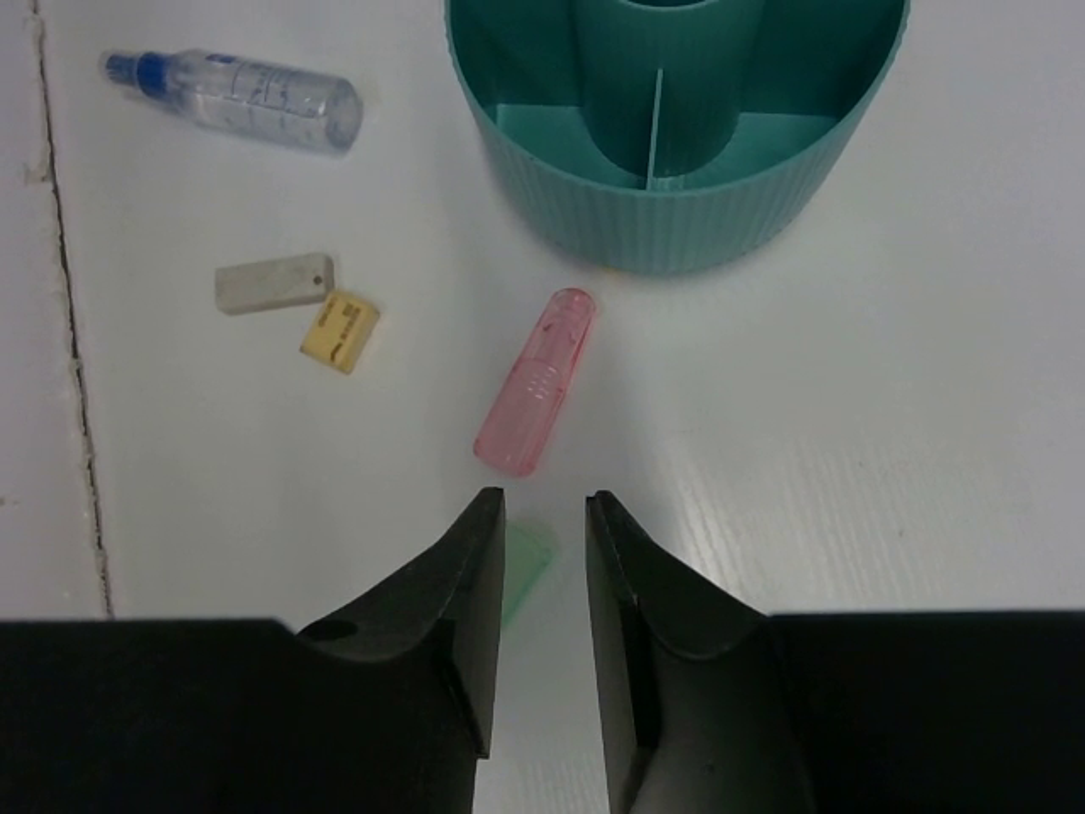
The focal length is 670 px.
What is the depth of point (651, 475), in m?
0.279
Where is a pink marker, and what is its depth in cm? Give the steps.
Location: (511, 441)
Edges: (499, 468), (579, 291)
Apparent size = sqrt((579 - 499)**2 + (468 - 291)**2) = 194 px
True size ~ 8.4 cm
Depth = focal length * true size / apparent size = 670 * 8.4 / 194 = 29.0 cm
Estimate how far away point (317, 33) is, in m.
0.338
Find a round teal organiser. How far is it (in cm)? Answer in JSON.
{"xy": [628, 144], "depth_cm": 26.3}
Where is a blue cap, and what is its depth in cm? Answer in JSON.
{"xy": [141, 72], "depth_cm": 31.9}
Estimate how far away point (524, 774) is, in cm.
26.5
